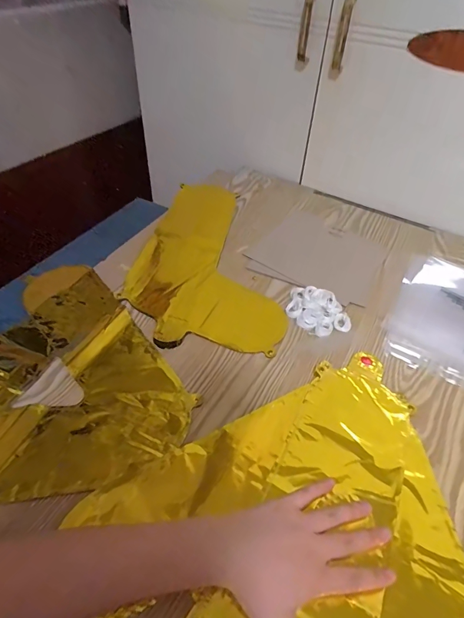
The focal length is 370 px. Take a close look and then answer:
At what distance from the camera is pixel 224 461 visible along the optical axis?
382 millimetres

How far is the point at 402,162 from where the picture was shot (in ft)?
2.441

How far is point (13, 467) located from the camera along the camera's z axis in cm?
37.3

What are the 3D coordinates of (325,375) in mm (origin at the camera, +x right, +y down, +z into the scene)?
(116, 82, 462)

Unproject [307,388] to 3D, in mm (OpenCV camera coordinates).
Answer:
(92, 96, 452)

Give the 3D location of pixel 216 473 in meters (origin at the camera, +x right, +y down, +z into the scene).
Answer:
(-0.016, 0.165, 0.373)

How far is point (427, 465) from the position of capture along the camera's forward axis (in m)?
0.389

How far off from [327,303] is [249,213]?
0.274 metres

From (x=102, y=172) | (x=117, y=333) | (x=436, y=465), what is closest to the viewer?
(x=436, y=465)

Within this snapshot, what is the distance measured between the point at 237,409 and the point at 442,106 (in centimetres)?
63.9

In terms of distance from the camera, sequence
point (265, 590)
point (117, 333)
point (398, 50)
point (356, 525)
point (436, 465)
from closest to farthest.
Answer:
point (265, 590) < point (356, 525) < point (436, 465) < point (117, 333) < point (398, 50)

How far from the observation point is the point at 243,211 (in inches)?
28.18

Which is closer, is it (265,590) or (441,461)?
(265,590)

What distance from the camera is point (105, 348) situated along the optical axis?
481 mm

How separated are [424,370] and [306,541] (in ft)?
0.895

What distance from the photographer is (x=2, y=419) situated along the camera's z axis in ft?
1.315

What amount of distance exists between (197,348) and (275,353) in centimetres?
10.2

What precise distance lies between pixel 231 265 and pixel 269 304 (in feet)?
0.329

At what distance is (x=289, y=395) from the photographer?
44.3cm

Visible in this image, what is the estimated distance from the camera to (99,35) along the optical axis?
1083 mm

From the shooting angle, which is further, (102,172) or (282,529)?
(102,172)

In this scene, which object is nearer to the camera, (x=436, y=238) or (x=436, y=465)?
(x=436, y=465)

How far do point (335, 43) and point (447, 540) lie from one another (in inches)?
28.23
